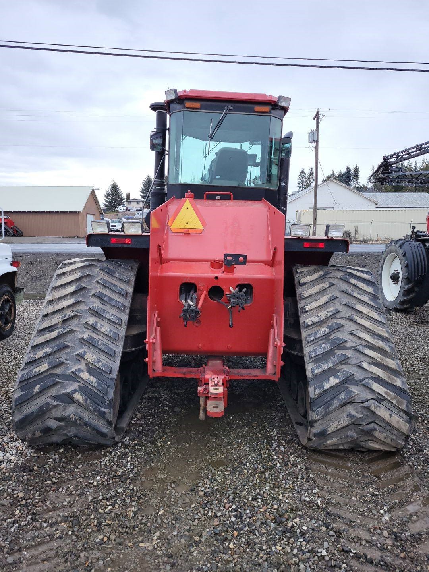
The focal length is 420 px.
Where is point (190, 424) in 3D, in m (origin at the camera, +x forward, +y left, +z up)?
(3.82, 0.22, -1.27)

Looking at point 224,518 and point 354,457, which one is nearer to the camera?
point 224,518

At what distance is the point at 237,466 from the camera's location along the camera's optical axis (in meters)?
3.20

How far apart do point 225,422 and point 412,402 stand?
207 centimetres

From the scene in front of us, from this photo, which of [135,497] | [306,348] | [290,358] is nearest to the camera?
[135,497]

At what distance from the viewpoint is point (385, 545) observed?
242 centimetres

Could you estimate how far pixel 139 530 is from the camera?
2.52 metres

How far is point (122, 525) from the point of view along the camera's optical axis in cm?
255

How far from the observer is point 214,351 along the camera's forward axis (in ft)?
11.7

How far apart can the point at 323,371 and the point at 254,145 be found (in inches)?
93.5

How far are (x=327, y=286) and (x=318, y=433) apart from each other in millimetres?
1243

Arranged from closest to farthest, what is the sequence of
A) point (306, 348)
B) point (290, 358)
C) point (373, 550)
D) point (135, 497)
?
1. point (373, 550)
2. point (135, 497)
3. point (306, 348)
4. point (290, 358)

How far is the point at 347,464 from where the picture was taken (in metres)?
3.19

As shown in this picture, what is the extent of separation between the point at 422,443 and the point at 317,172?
85.1ft

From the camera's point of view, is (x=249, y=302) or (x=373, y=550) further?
(x=249, y=302)

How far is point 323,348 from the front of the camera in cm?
332

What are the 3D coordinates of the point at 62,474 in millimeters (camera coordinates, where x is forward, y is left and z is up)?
(3016, 1101, -1366)

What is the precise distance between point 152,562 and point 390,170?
15247 mm

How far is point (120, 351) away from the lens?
11.1ft

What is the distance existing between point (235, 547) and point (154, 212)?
2394 millimetres

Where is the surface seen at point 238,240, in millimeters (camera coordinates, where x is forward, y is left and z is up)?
(3672, -209, 401)

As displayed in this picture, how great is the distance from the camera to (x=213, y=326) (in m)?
3.47

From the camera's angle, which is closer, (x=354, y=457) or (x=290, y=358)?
(x=354, y=457)
